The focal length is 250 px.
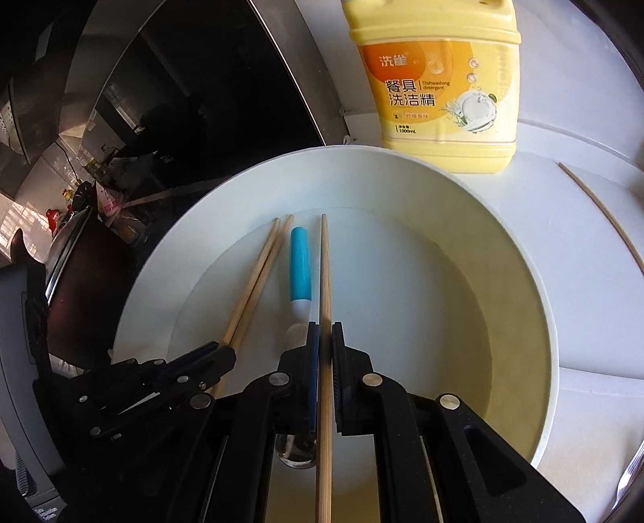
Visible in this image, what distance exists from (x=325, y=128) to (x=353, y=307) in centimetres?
20.4

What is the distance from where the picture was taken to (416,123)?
0.174m

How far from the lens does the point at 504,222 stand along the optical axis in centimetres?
9.0

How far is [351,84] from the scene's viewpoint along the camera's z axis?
233 millimetres

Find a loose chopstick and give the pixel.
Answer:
[604, 209]

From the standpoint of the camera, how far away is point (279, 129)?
0.242 metres

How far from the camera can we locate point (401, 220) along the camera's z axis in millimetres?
173

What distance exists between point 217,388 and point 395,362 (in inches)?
4.97

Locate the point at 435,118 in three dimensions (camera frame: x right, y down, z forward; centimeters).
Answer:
(9.3, -13.1, 16.1)

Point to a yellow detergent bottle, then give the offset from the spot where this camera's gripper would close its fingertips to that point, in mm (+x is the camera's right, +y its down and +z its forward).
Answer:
[438, 89], offset (88, -180, 6)

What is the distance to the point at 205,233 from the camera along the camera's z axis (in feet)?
0.696

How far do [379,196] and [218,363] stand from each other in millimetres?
158

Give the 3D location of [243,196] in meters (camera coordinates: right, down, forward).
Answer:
(-0.070, -0.069, 0.202)

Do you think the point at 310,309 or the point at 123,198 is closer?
the point at 310,309

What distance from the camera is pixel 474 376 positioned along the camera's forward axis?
112 mm

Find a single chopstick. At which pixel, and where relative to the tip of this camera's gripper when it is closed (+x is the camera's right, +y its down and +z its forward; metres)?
(325, 282), offset (0.000, -0.032, 0.024)

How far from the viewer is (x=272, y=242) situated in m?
0.210

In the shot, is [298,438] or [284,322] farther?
[284,322]

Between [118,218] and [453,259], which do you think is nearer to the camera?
[453,259]

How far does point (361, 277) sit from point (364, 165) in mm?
78
